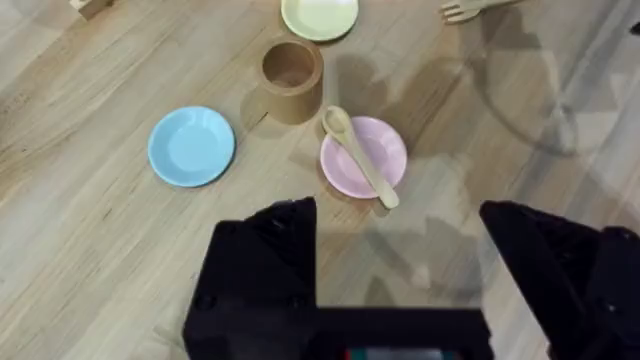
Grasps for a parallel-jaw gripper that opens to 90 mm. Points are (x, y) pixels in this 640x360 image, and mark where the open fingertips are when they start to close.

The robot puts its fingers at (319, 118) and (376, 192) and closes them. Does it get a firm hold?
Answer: No

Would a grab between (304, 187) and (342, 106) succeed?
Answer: No

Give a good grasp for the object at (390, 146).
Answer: [[342, 201], [372, 115]]

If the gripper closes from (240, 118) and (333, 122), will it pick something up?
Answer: No

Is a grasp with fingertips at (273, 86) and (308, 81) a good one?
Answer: No

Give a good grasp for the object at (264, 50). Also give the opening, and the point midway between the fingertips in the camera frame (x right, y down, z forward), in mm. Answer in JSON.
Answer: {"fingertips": [[248, 88], [333, 79]], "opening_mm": 78, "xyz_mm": [-24, -92, 334]}

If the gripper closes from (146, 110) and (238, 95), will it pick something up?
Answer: No

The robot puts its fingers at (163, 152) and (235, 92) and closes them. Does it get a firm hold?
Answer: No

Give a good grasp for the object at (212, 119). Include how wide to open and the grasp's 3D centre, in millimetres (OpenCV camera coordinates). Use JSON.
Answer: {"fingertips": [[156, 180], [230, 118]], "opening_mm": 90, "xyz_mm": [-116, -33, 344]}

